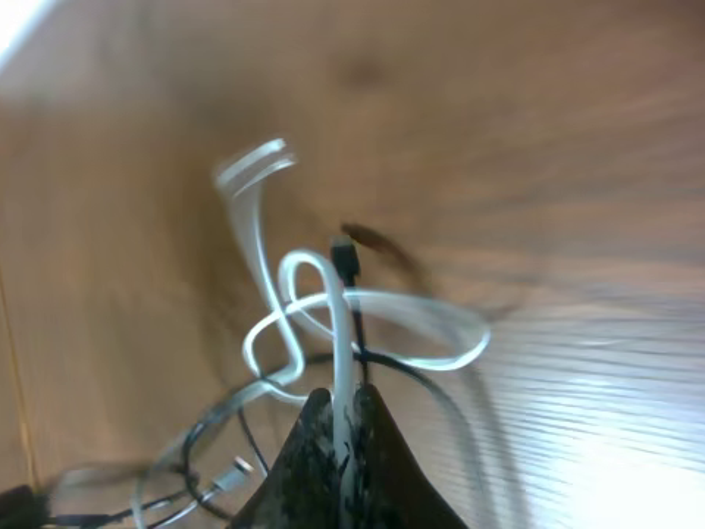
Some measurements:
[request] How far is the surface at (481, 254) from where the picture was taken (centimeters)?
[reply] 24.0
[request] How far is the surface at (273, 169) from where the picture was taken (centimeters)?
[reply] 32.5
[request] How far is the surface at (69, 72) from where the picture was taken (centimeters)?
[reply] 51.2
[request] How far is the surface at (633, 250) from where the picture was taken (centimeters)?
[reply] 19.8
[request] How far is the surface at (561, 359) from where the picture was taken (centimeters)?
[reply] 22.2
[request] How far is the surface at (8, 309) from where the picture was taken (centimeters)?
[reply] 80.6
